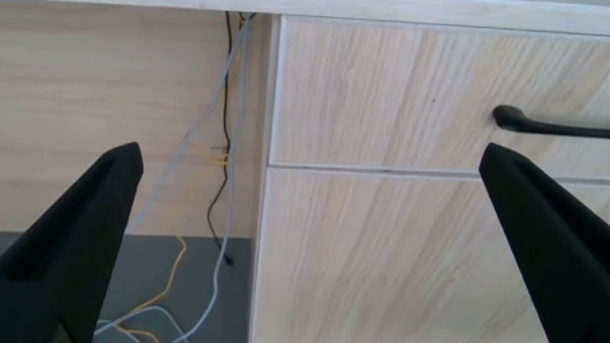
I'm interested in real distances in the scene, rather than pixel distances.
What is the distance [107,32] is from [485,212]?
2.324ft

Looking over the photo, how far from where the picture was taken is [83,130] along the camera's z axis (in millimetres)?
949

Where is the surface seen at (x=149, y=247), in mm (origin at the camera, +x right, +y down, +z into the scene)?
(-426, 211, 1205)

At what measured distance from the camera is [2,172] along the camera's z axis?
1031mm

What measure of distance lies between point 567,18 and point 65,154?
1.018m

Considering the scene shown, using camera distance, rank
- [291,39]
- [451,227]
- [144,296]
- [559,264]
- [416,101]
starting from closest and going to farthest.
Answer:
[559,264] → [291,39] → [416,101] → [451,227] → [144,296]

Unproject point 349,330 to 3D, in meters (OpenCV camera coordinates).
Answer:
(0.058, 0.207, 0.577)

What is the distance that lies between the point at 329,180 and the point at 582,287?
27.0 cm

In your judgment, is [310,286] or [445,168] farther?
[310,286]

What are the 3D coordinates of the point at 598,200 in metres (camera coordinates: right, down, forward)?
(0.256, 0.025, 0.398)

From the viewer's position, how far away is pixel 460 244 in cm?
43.8

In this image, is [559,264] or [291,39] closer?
[559,264]

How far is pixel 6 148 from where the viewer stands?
976mm

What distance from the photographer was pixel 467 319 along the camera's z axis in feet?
1.851

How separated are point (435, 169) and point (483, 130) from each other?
47 mm

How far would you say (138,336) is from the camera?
105.6 cm

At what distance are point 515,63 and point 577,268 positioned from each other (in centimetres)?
22.7

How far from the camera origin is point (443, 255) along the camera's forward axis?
45.1 centimetres

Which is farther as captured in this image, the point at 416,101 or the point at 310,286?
the point at 310,286

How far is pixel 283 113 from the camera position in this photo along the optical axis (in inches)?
11.97

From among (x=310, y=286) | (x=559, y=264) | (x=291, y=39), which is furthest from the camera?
(x=310, y=286)

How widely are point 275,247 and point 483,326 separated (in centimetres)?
32.5

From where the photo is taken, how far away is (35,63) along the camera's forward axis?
0.829 metres
